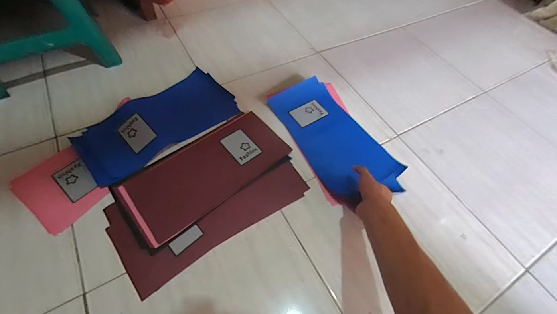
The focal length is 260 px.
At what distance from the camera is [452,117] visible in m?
0.77

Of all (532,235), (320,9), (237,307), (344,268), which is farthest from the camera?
(320,9)

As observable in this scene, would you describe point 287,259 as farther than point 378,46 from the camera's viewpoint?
No

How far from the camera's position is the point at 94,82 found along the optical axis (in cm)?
72.7

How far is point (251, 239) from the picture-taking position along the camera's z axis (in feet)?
1.81

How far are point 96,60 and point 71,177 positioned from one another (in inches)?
14.63

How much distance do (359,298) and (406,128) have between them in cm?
47.7

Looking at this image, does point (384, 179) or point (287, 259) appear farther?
point (384, 179)

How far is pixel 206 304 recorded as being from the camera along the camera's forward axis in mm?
487

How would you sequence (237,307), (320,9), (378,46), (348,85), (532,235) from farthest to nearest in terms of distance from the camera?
(320,9), (378,46), (348,85), (532,235), (237,307)

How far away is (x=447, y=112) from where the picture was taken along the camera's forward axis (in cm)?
77.5

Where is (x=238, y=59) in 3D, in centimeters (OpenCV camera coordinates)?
(-13.1, -31.4, 84.3)

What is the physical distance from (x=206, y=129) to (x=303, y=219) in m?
0.34

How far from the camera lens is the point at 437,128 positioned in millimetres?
739

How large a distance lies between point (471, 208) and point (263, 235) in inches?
19.79

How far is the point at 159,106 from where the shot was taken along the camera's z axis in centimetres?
69.1

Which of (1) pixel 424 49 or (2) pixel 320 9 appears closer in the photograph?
(1) pixel 424 49

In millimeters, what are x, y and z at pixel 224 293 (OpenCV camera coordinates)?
(-102, 259, 498)

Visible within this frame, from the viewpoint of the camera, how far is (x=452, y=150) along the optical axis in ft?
2.32

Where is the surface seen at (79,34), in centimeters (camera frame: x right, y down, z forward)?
(-51.6, -31.8, 67.6)

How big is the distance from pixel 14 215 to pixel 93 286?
241mm

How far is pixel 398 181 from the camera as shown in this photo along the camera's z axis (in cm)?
65.4

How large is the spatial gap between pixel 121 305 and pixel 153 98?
491 millimetres
